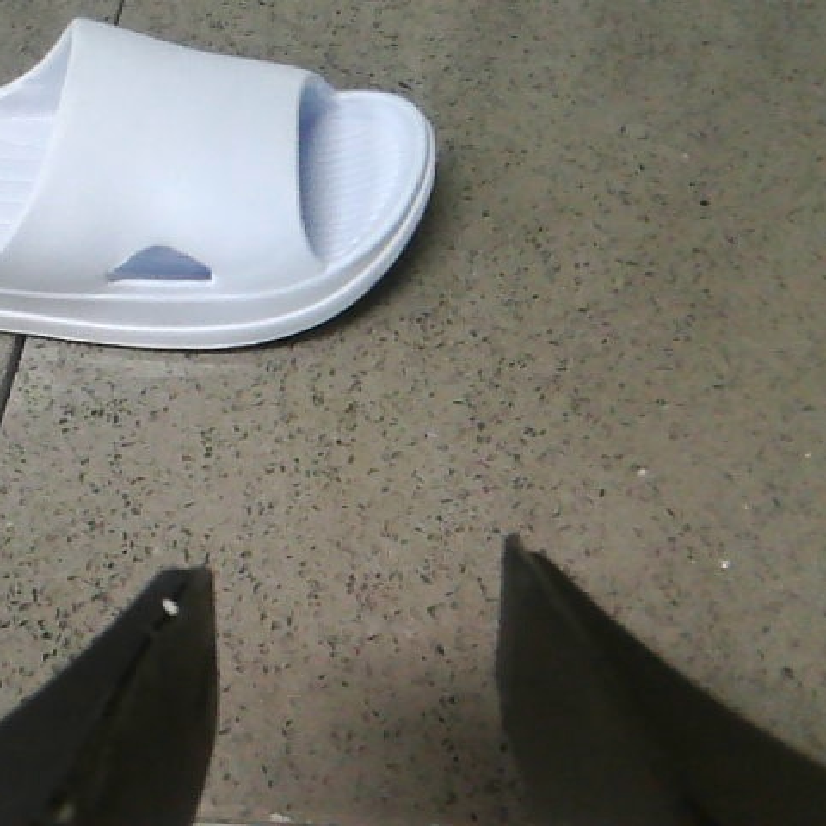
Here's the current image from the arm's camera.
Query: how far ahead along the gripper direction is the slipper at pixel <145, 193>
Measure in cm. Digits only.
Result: 15.7
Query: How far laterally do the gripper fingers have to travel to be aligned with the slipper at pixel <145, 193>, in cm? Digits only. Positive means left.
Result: +6.1
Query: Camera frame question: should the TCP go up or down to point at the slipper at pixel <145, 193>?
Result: up
